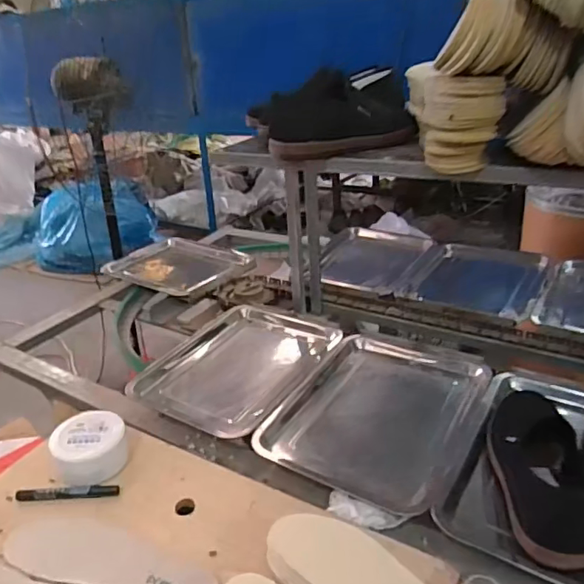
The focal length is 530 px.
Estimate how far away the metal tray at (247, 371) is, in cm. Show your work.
Endpoints: (125, 390), (342, 333)
Physical size: about 41.7 cm
Size in pixels = sqrt((342 - 125)^2 + (390 - 333)^2) = 224 px
Depth = focal length * physical size / size in pixels = 530 * 41.7 / 224 = 98.7 cm
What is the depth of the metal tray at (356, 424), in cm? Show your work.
Endpoints: (297, 387), (462, 460)
Physical size: about 28.1 cm
Size in pixels = sqrt((462 - 297)^2 + (460 - 387)^2) = 180 px
Depth = focal length * physical size / size in pixels = 530 * 28.1 / 180 = 82.7 cm
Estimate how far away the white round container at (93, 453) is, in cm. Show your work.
Endpoints: (47, 447), (128, 447)
Physical size: about 11.6 cm
Size in pixels = 128 - 47 = 81 px
Depth = focal length * physical size / size in pixels = 530 * 11.6 / 81 = 75.9 cm
